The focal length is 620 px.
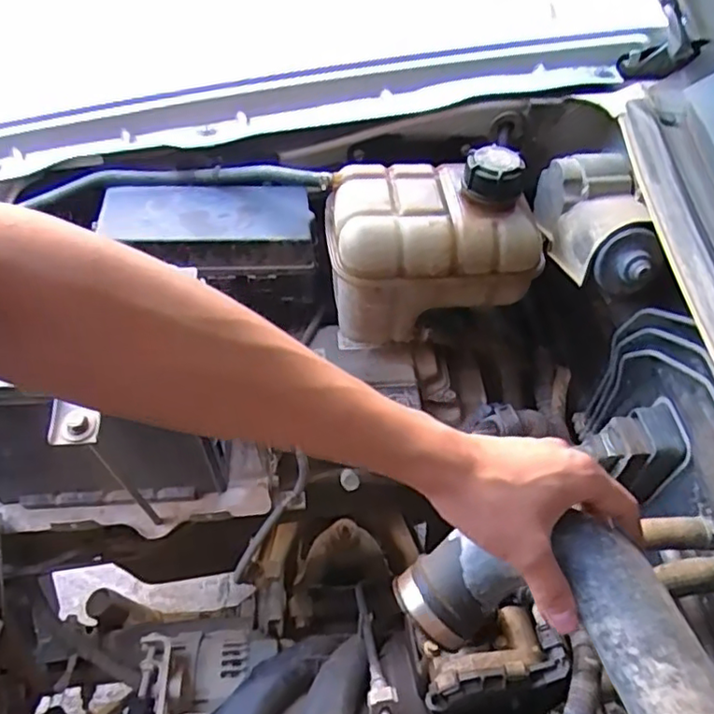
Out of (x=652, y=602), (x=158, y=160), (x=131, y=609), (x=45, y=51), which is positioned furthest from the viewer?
(x=131, y=609)

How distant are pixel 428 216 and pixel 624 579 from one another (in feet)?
1.10

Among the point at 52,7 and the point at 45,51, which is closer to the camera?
the point at 52,7

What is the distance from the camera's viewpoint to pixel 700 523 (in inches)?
18.90

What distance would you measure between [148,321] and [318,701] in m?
0.44

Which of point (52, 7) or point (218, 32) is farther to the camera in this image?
point (218, 32)

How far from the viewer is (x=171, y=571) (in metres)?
0.90

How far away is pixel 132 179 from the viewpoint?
632 mm

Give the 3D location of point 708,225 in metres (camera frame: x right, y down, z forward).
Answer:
(0.255, -0.095, 0.452)

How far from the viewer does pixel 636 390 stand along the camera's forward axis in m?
0.62

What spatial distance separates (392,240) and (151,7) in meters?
0.26

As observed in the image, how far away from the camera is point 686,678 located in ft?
1.11

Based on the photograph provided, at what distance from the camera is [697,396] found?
514mm

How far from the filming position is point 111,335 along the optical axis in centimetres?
27.3

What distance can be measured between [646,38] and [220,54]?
0.45 meters

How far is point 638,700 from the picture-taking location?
34.6 centimetres

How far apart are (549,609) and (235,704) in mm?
320

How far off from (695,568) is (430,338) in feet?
1.04

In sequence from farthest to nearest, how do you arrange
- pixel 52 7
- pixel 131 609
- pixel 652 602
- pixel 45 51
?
pixel 131 609 → pixel 45 51 → pixel 52 7 → pixel 652 602

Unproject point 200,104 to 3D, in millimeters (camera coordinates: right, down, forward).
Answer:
(-160, -259, 637)

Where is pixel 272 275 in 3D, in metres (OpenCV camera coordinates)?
(-0.085, -0.082, 0.627)

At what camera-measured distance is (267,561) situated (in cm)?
82.6

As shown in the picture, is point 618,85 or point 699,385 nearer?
point 699,385
